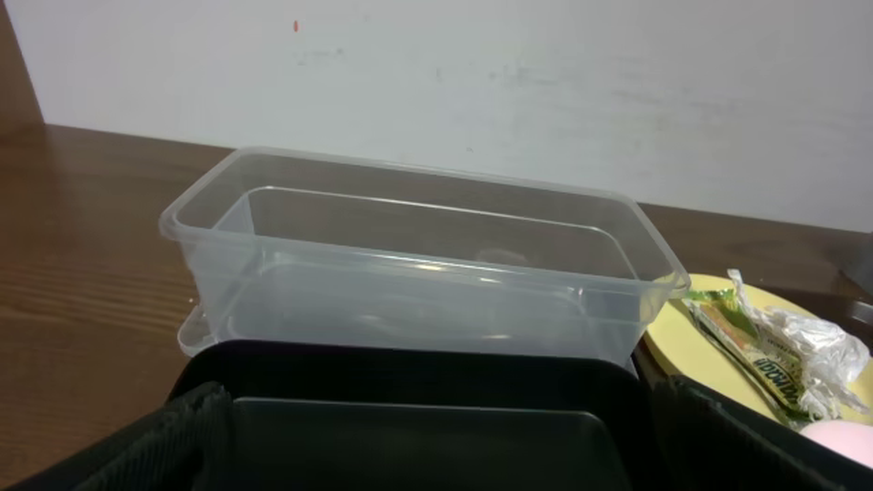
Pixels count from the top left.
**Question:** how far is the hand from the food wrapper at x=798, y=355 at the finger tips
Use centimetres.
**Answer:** 35.1 cm

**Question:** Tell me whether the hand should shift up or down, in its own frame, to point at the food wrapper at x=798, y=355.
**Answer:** down

